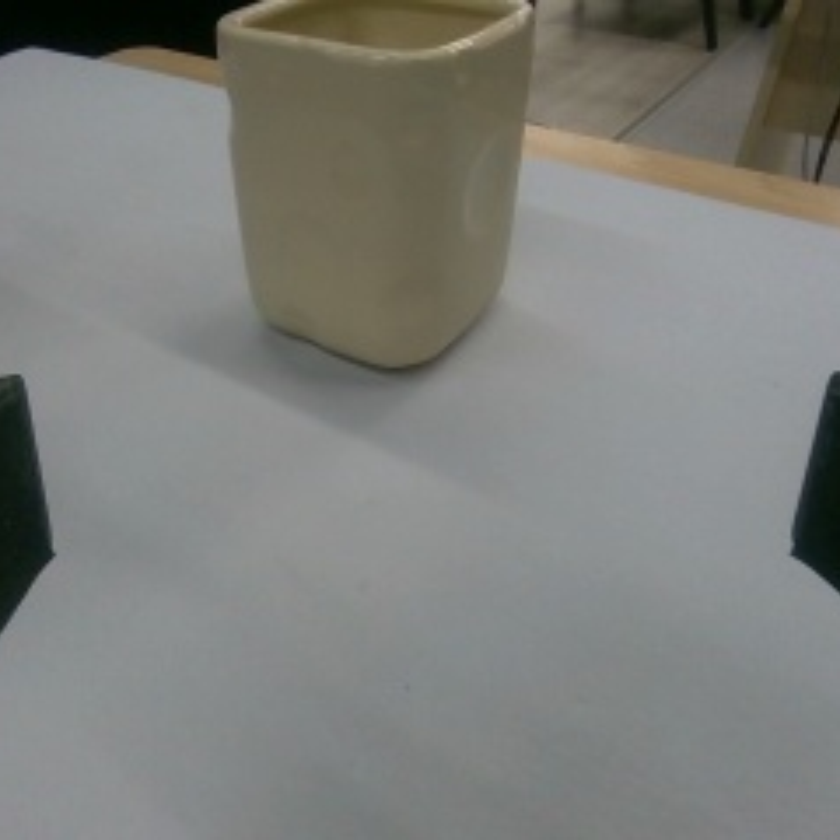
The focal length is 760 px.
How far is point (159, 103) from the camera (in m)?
0.49
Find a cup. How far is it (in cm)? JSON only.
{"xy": [379, 173], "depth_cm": 21.9}
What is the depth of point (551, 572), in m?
0.21
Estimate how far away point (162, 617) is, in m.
0.20
